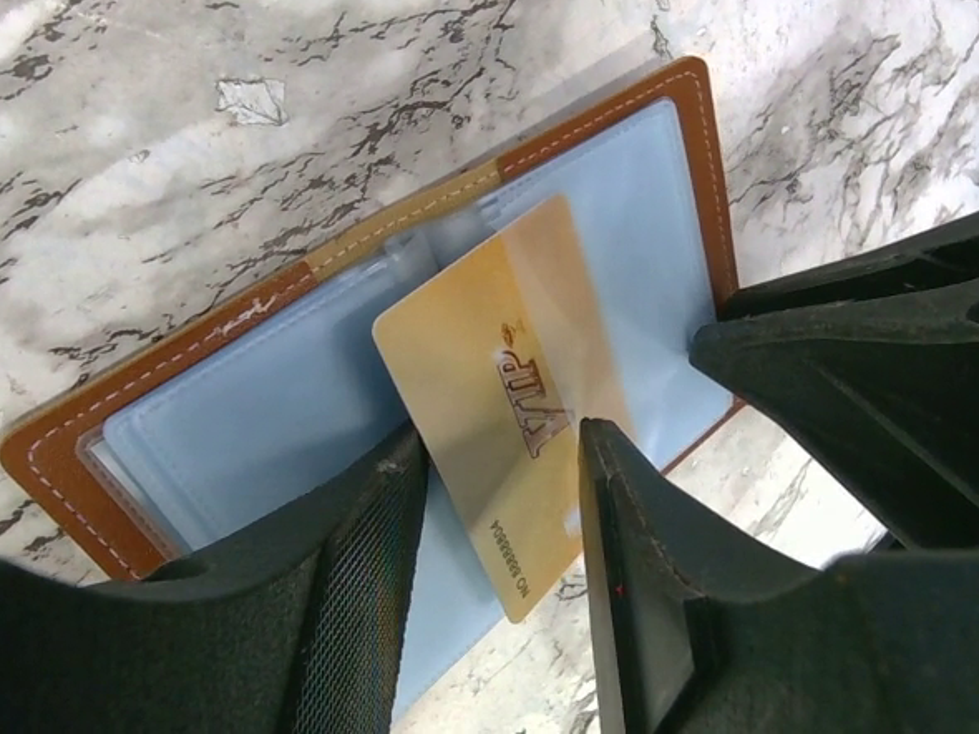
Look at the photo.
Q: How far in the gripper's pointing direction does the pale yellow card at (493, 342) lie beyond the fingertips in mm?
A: 12mm.
